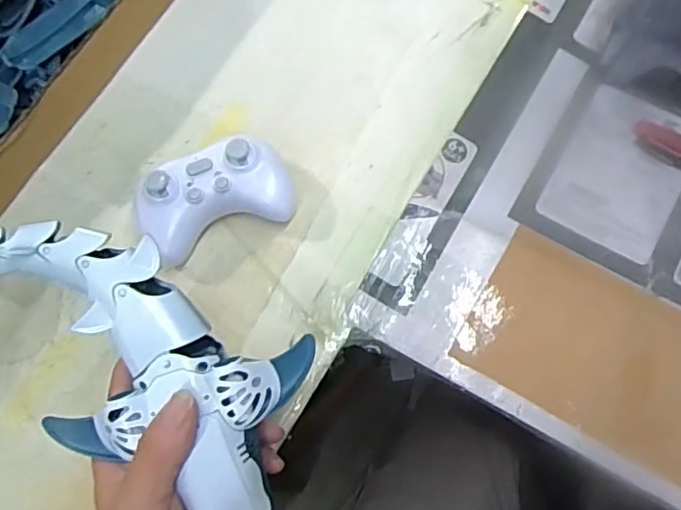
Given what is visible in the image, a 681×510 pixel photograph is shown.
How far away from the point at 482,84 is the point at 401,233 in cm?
14.3

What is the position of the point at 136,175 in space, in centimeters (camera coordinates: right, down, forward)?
(-15.9, -6.2, 49.2)

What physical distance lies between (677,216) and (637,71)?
0.380 feet

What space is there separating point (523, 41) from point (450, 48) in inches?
2.35

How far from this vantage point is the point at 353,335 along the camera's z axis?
17.12 inches

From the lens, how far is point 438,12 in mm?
518

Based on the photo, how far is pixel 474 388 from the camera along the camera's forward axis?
0.43 metres

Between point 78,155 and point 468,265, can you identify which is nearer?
point 468,265

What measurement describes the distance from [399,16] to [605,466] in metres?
0.38

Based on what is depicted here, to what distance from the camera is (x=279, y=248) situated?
45.8 centimetres

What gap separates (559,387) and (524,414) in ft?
0.10

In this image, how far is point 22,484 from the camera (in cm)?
41.8

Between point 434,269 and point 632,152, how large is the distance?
18.3 centimetres

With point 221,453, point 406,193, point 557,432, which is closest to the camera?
point 221,453

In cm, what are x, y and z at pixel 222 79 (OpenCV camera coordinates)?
(-9.6, -14.4, 51.6)

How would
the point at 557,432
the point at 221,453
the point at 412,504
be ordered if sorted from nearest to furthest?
the point at 221,453
the point at 557,432
the point at 412,504

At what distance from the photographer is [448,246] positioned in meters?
0.45

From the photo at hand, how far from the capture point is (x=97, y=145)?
50.2 cm

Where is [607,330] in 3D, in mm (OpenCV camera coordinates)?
(189, 53, 431)

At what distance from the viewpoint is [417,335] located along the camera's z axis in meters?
0.43

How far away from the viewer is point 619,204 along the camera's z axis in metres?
0.46

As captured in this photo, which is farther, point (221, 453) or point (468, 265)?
point (468, 265)
